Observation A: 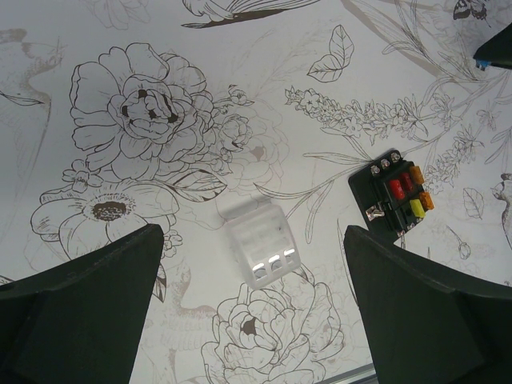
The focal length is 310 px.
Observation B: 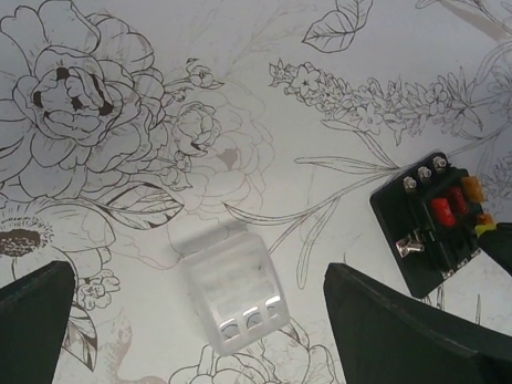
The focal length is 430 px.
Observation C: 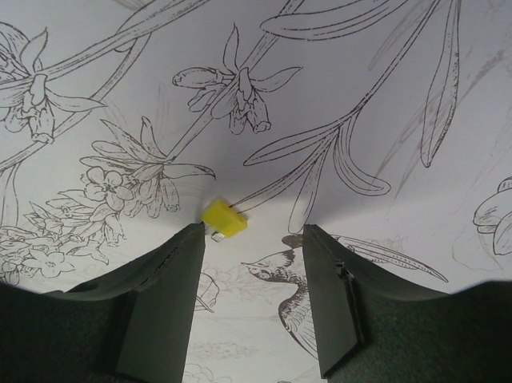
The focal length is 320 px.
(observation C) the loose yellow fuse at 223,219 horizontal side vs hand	left
